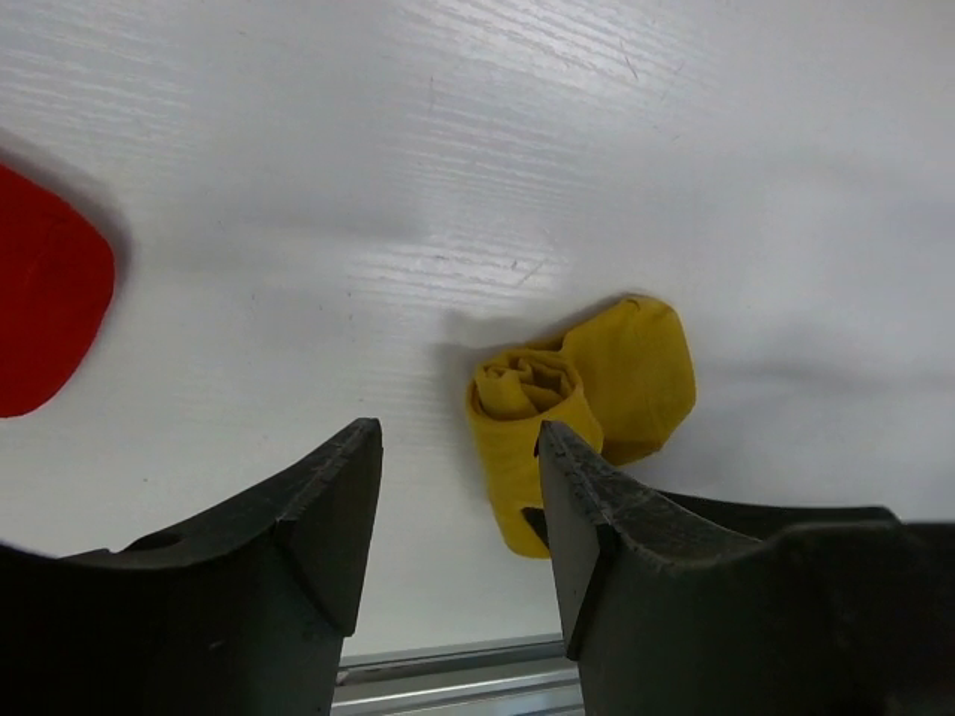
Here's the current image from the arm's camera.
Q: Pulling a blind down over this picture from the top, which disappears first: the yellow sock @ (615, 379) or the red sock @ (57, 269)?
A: the red sock
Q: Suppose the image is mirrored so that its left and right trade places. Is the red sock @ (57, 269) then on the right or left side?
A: right
